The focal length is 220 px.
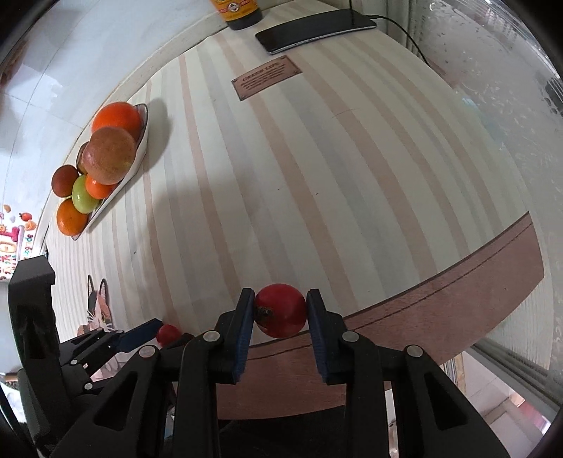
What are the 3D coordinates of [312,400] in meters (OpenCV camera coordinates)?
(0.028, 0.135, 0.145)

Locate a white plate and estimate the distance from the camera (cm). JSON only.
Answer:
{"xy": [141, 147], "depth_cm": 21.6}

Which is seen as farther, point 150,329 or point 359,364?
point 150,329

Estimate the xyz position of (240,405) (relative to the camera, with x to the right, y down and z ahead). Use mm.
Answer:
(-38, 159, 162)

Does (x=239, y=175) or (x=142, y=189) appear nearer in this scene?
(x=239, y=175)

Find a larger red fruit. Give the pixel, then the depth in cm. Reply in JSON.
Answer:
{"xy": [279, 310], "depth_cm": 10.8}

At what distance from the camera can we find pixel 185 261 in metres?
0.20

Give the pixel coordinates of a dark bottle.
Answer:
[242, 14]

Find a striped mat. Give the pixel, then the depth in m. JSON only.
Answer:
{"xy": [281, 175], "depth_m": 0.176}

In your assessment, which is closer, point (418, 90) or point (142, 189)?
point (418, 90)

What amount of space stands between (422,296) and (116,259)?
13.58 inches

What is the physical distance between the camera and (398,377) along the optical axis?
62mm

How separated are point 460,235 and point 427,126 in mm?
100

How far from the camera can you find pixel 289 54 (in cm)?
19.4

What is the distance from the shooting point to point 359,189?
15.6cm

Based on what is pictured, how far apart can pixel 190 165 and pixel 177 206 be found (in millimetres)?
46

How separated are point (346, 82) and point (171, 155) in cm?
20.9

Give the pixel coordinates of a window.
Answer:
[510,141]

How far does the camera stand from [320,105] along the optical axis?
0.17 m

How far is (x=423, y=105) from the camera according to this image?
14.5 cm

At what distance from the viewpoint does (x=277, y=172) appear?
0.18 metres

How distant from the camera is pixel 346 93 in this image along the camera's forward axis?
0.17 metres

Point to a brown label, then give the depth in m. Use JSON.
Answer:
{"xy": [265, 77], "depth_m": 0.198}
